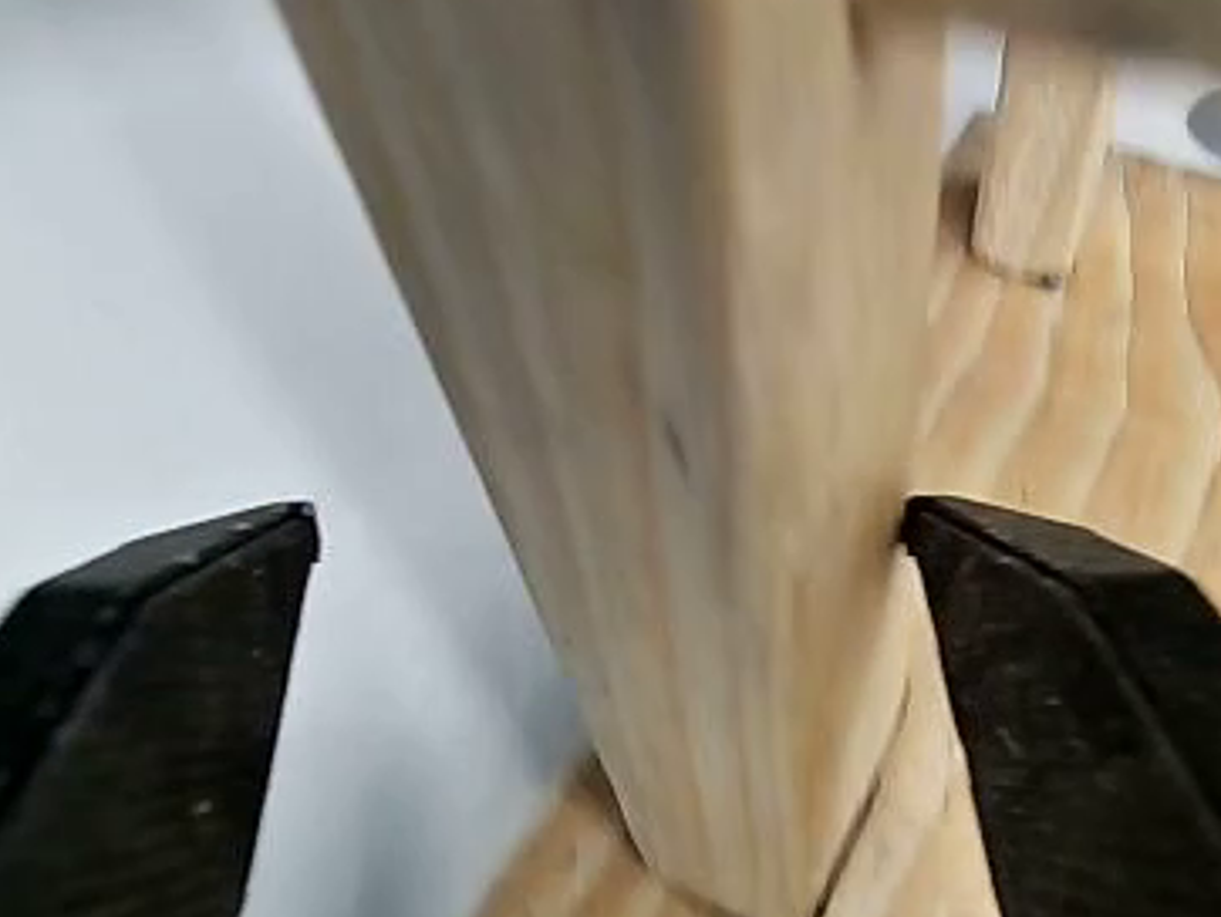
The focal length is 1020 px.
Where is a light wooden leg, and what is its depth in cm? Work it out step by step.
Location: (1037, 183)
Opposite edges: (993, 153), (1102, 174)
Size in pixels = sqrt((1102 - 993)^2 + (174 - 153)^2) = 111 px
Actual size ≈ 2.2 cm
Depth = focal length * actual size / size in pixels = 1020 * 2.2 / 111 = 20.2 cm
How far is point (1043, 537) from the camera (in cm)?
8.3
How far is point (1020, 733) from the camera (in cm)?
7.6
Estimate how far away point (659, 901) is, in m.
0.129
